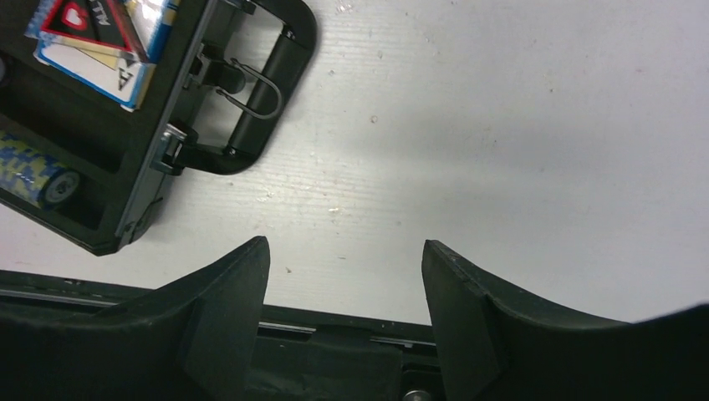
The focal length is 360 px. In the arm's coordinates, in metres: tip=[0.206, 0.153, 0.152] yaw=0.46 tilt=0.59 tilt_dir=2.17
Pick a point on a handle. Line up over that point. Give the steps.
Handle: pixel (227, 160)
Where the gripper would land: (365, 169)
Error right in the picture ≈ -0.102 m
Error up in the picture ≈ 0.010 m
Picture right, in the arm's axes = (cos(yaw), sin(yaw)) = (cos(0.46), sin(0.46)) = (0.896, 0.444)
Picture up, in the arm's axes = (-sin(yaw), cos(yaw)) = (-0.444, 0.896)
Move = error right × picture right + error up × picture up = -0.102 × (0.896, 0.444) + 0.010 × (-0.444, 0.896) = (-0.096, -0.036) m
New position = tip + move = (0.206, 0.153) + (-0.096, -0.036) = (0.110, 0.117) m
Length of the move = √((-0.096)² + (-0.036)²) = 0.103 m
Lined up before moving (within 0.02 m)? 0.103 ≥ 0.02, so no
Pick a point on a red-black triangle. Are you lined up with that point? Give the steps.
Red-black triangle: pixel (89, 21)
Where the gripper would land: (365, 169)
Error right in the picture ≈ -0.157 m
Error up in the picture ≈ 0.100 m
Picture right, in the arm's axes = (cos(yaw), sin(yaw)) = (cos(0.46), sin(0.46)) = (0.896, 0.444)
Picture up, in the arm's axes = (-sin(yaw), cos(yaw)) = (-0.444, 0.896)
Move = error right × picture right + error up × picture up = -0.157 × (0.896, 0.444) + 0.100 × (-0.444, 0.896) = (-0.185, 0.020) m
New position = tip + move = (0.206, 0.153) + (-0.185, 0.020) = (0.021, 0.173) m
Length of the move = √((-0.185)² + 0.020²) = 0.186 m
Lined up (within 0.02 m)? 0.186 ≥ 0.02, so no
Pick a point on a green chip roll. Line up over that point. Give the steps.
Green chip roll: pixel (38, 179)
Where the gripper would land: (365, 169)
Error right in the picture ≈ -0.218 m
Error up in the picture ≈ 0.004 m
Picture right, in the arm's axes = (cos(yaw), sin(yaw)) = (cos(0.46), sin(0.46)) = (0.896, 0.444)
Picture up, in the arm's axes = (-sin(yaw), cos(yaw)) = (-0.444, 0.896)
Move = error right × picture right + error up × picture up = -0.218 × (0.896, 0.444) + 0.004 × (-0.444, 0.896) = (-0.197, -0.093) m
New position = tip + move = (0.206, 0.153) + (-0.197, -0.093) = (0.009, 0.060) m
Length of the move = √((-0.197)² + (-0.093)²) = 0.218 m
Lined up before moving (within 0.02 m)? 0.218 ≥ 0.02, so no
